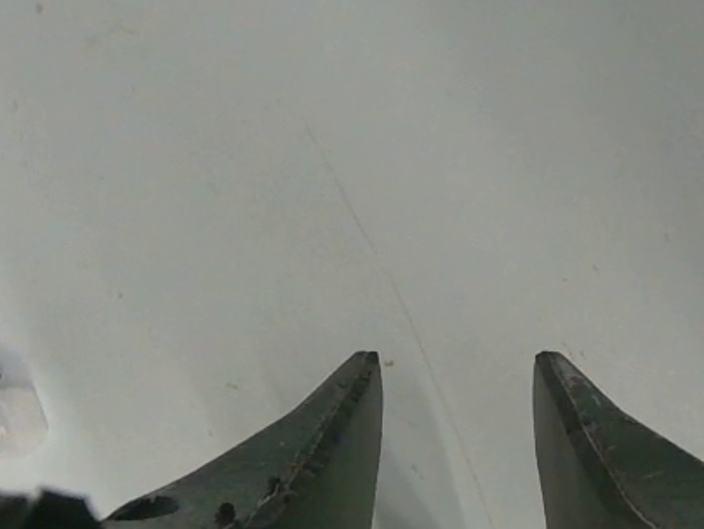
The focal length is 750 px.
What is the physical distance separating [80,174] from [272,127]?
0.422ft

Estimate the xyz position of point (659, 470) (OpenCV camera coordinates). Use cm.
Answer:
(3.6, 2.4, 8.2)

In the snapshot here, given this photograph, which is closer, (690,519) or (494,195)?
(690,519)

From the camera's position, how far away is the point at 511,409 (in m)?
0.323

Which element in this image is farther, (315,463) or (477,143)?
(477,143)

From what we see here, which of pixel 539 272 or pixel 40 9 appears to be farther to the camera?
pixel 40 9

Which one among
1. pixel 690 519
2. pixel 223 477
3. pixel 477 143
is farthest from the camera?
pixel 477 143

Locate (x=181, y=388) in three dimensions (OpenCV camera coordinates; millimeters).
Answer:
(-92, 69, 429)

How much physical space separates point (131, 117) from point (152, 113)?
0.014 m

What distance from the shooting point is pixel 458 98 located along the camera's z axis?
11.62 inches

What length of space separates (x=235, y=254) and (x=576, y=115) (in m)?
0.183

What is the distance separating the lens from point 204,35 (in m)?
0.350

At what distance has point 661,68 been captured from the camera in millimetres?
252

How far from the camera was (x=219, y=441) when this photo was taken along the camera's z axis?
1.394 ft

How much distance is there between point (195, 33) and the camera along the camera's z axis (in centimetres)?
35.3

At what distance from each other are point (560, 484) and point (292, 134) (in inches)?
10.23

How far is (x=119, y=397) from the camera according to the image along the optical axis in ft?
1.501

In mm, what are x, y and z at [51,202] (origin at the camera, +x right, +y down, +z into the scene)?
(-162, -33, 436)

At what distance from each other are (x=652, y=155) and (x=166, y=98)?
0.752 ft

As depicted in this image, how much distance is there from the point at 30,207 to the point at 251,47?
0.183m

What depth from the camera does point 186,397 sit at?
1.406 ft

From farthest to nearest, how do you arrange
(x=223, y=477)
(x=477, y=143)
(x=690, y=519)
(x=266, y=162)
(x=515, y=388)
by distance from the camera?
(x=266, y=162)
(x=515, y=388)
(x=477, y=143)
(x=223, y=477)
(x=690, y=519)

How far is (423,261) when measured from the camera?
1.066ft
